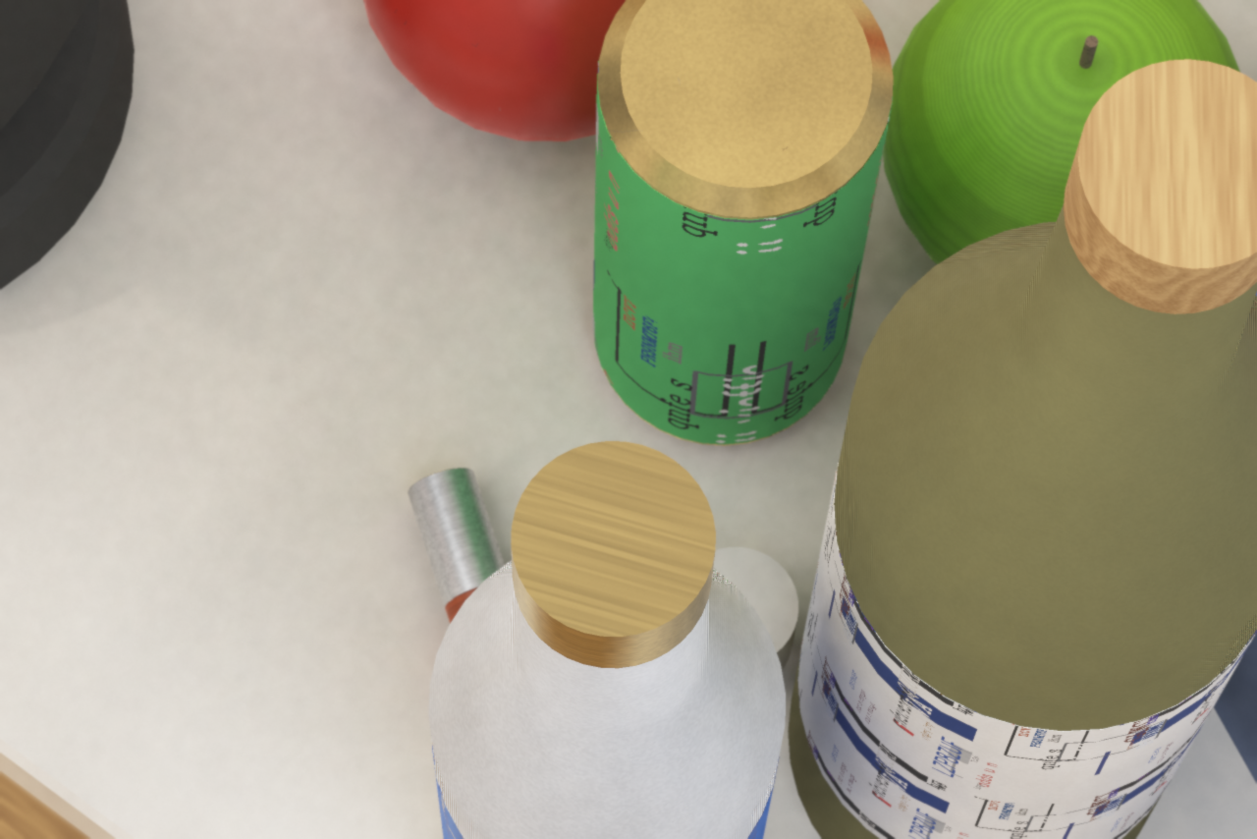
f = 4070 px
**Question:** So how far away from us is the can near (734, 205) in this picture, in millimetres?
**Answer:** Around 719 millimetres

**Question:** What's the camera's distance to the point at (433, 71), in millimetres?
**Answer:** Around 822 millimetres

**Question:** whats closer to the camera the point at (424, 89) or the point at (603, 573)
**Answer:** The point at (603, 573)

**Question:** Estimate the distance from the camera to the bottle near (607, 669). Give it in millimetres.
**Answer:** Around 608 millimetres

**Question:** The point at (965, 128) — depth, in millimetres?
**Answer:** Around 801 millimetres

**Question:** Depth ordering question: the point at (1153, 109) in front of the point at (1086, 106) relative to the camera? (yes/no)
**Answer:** Yes

